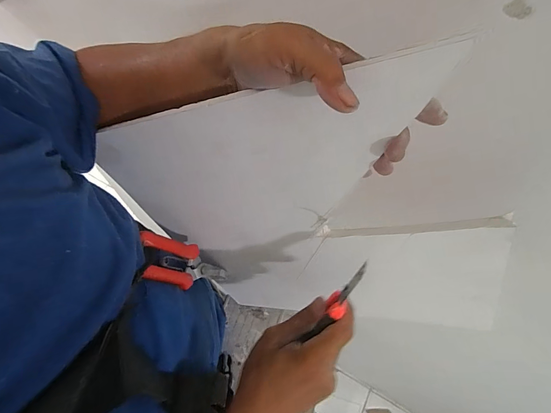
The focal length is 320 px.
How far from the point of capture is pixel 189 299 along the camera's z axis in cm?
40.2

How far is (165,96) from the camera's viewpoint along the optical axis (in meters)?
0.302

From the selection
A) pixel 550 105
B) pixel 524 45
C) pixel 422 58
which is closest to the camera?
pixel 422 58

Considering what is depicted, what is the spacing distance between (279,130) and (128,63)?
0.546 feet

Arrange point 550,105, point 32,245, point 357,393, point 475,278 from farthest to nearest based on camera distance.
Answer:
point 357,393 → point 475,278 → point 550,105 → point 32,245

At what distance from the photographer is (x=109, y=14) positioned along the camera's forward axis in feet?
1.614

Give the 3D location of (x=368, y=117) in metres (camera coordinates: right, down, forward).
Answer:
(0.069, -0.065, 0.228)

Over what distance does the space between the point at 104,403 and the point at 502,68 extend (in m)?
0.405

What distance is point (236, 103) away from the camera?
254 mm

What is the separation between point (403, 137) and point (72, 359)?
273mm

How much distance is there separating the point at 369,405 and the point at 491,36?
2.283 metres

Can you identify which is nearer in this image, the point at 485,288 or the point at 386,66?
the point at 386,66

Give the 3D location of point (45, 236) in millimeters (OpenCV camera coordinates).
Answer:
(-147, 19, 217)

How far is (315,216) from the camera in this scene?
0.332 meters

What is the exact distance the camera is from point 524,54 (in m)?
0.243

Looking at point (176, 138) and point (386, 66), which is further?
point (176, 138)

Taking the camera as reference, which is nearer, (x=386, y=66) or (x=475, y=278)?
(x=386, y=66)

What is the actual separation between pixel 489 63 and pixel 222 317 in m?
0.503

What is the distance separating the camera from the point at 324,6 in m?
0.296

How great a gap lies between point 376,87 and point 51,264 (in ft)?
0.795

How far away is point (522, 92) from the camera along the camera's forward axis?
26.5 cm

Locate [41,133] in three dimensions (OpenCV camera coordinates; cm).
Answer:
(-16.8, -5.4, 24.0)

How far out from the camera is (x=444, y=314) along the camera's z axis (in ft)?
1.320
